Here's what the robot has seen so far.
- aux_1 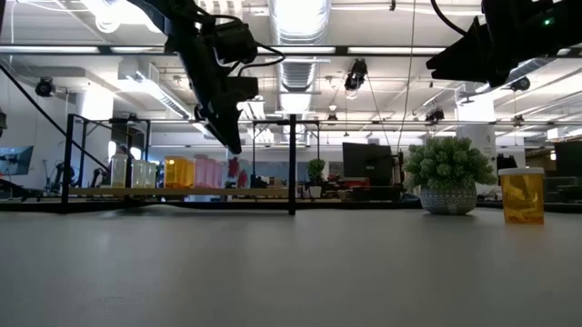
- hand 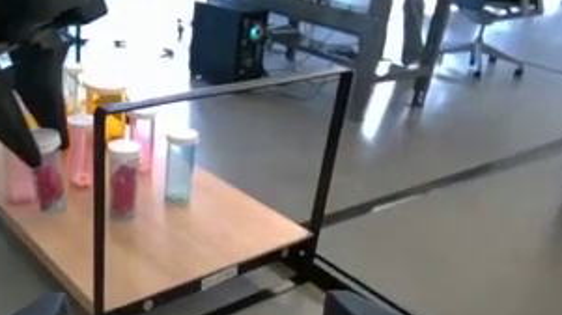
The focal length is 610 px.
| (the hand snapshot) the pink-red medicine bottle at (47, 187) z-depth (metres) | 0.46 |
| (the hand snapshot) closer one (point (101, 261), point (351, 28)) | point (101, 261) |
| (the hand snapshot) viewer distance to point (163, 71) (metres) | 3.92 |
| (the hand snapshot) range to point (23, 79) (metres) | 0.42 |
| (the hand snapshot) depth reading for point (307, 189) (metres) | 2.70 |
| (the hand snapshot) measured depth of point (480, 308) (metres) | 2.04 |
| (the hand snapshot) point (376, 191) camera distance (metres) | 2.75 |
